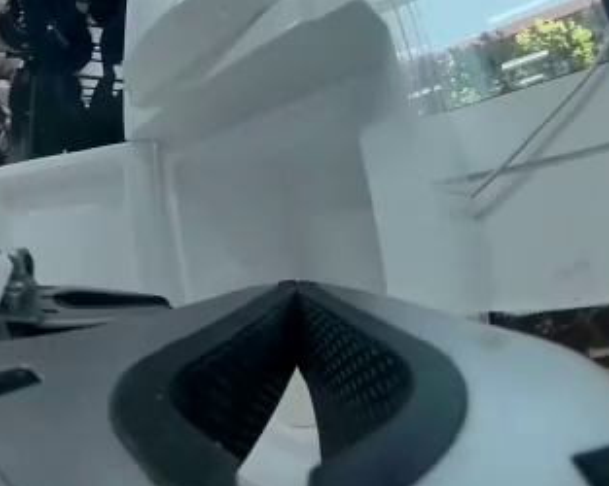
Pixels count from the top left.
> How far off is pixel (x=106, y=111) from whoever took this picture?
Approximately 0.910 metres.
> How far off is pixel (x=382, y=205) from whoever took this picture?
Approximately 0.182 metres.
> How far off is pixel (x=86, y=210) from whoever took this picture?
Approximately 0.317 metres.
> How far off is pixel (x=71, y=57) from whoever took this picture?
Approximately 0.455 metres.
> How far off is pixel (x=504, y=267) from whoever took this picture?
Approximately 0.362 metres.
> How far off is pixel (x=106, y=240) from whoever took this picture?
Approximately 0.329 metres.
